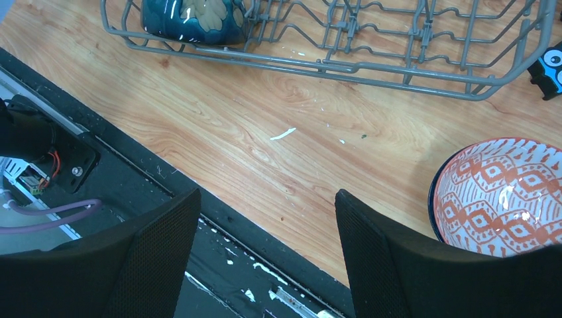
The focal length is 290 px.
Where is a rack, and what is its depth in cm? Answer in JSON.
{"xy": [410, 54], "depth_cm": 33.2}
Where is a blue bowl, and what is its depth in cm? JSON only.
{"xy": [207, 22], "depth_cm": 28.9}
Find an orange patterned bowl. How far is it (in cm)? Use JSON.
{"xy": [494, 200], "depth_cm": 26.9}
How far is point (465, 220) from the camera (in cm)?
27.0
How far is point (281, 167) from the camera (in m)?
0.347
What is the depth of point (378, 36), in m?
0.345
